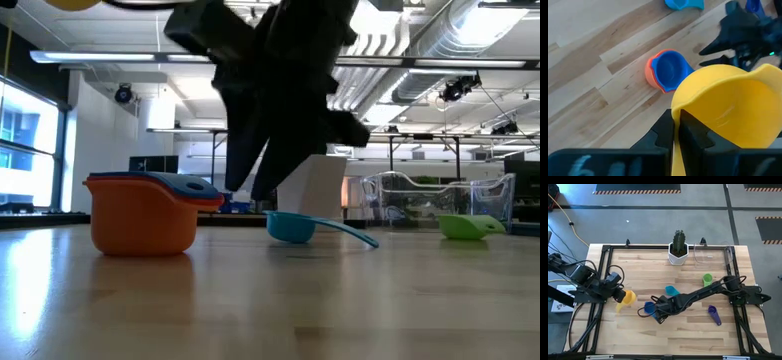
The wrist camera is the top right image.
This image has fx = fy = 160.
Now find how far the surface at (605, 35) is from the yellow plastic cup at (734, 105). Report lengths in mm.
274 mm
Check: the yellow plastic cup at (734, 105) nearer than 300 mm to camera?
Yep
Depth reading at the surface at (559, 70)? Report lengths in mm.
274 mm
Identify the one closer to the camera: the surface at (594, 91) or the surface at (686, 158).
The surface at (686, 158)
